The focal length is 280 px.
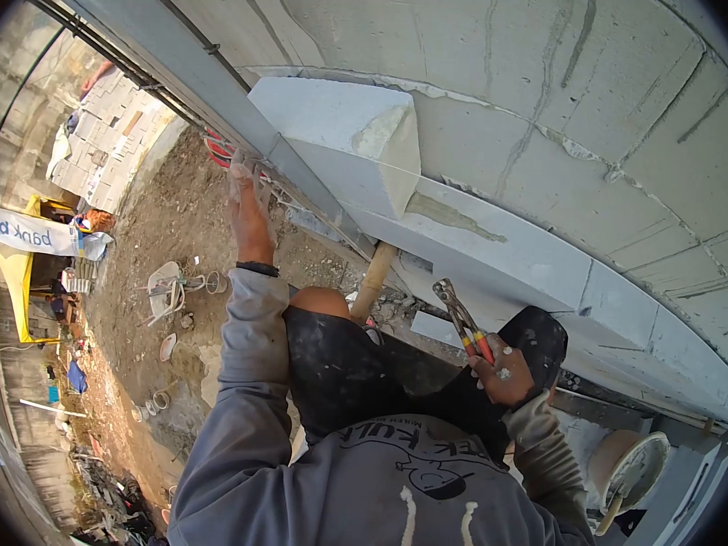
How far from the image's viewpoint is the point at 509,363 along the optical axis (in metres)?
0.34

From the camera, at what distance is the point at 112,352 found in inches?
145.48

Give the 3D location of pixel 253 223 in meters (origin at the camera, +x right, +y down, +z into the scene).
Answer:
(-0.133, -0.059, 0.318)

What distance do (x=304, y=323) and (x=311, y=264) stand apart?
2764 mm

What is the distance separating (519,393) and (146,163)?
7.17m

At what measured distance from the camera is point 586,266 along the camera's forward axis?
1.206ft

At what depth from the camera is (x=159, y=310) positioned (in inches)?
119.10

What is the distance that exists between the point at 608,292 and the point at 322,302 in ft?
1.59

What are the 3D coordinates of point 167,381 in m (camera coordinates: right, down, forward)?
(-3.035, 1.717, 3.327)

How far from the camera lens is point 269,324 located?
34.1cm

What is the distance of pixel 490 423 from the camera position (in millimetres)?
408

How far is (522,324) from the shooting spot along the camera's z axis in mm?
486

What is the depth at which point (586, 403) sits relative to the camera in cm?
203.2

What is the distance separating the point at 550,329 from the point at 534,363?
0.250ft

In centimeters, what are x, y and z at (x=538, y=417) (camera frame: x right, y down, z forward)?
(23.0, 19.2, 28.0)

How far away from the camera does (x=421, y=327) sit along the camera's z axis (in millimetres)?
2500

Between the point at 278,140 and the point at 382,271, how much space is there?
1.863 feet

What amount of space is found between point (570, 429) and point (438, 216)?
28.38 inches
